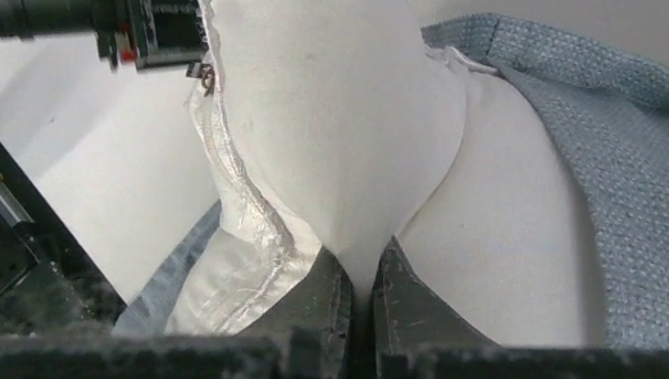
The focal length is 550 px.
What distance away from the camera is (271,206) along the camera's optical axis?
139 millimetres

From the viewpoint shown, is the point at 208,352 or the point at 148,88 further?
the point at 148,88

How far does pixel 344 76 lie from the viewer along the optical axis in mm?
132

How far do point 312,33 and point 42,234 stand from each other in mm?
464

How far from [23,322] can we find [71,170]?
0.449 feet

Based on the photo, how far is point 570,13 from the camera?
0.473 meters

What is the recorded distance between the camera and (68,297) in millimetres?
496

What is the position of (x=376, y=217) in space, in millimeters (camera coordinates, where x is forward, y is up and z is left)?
(134, -7, -10)

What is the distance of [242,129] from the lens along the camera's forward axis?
0.440 ft

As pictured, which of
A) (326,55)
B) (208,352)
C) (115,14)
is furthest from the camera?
(115,14)

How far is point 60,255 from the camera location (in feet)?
1.660

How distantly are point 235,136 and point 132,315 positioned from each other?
1.288 feet

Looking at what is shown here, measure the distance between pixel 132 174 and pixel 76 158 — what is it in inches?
2.26

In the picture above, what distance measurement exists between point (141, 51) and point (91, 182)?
0.848 feet

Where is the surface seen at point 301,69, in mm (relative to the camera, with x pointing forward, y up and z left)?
(130, 28, 8)

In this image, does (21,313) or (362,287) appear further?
(21,313)

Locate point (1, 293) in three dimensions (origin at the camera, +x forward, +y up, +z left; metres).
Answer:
(0.498, -0.091, 0.290)

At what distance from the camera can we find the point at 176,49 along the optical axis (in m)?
0.297

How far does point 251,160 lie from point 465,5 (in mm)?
412

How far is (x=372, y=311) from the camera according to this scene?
90 millimetres

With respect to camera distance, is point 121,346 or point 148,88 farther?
point 148,88

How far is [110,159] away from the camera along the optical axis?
512mm

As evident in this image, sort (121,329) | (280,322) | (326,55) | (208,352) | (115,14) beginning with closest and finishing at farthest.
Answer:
1. (208,352)
2. (280,322)
3. (326,55)
4. (115,14)
5. (121,329)
